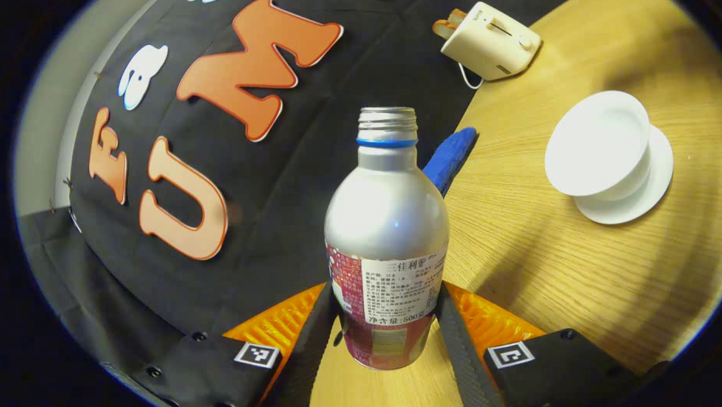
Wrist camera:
Which has the larger distance to the camera, pixel column 354, row 38 or pixel column 228, row 287? Answer in a sentence.
It would be pixel column 228, row 287.
From where this photo was taken, how far away is pixel column 233, row 292? Tell me briefly.
Somewhere near 53 cm.
Can you tell how far pixel column 285, row 185 is from the camera? Answer in a sentence.
The depth is 48 cm.
the depth at pixel column 263, row 71? Tell me briefly.
Depth: 42 cm.
Compare the depth of pixel column 223, row 94 and pixel column 545, row 230. Which is farther? Tell me briefly.
Pixel column 223, row 94.
